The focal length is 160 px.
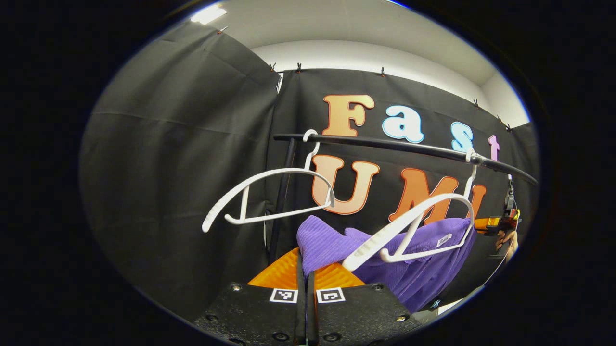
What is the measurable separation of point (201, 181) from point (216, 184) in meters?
0.07

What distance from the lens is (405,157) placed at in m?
0.63

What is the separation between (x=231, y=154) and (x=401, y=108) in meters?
0.89

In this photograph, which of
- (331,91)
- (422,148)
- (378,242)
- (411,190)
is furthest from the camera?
(331,91)

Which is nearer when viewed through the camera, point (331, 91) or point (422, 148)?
point (422, 148)

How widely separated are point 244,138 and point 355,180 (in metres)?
0.59

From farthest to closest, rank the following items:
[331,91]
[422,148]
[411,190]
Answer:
[331,91] → [411,190] → [422,148]

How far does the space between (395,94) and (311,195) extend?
2.696 feet

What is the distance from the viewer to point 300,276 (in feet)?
0.27

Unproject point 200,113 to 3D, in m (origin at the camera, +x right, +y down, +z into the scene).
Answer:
(-0.417, -0.274, 0.446)

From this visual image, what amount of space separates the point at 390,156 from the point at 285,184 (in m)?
0.57

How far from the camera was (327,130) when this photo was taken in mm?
756

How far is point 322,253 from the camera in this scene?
10.7 cm

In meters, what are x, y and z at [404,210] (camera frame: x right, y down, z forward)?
(0.463, 0.191, 0.619)

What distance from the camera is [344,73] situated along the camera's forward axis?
2.507 feet

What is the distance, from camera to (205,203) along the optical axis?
0.50 meters

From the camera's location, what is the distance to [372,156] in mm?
689

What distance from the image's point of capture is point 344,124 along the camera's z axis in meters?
0.73

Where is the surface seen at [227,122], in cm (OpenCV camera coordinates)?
(-35.8, -26.6, 58.0)

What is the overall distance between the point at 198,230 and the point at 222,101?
0.63 meters

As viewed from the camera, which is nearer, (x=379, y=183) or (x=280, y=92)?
(x=379, y=183)

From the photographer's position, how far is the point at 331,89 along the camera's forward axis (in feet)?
2.54
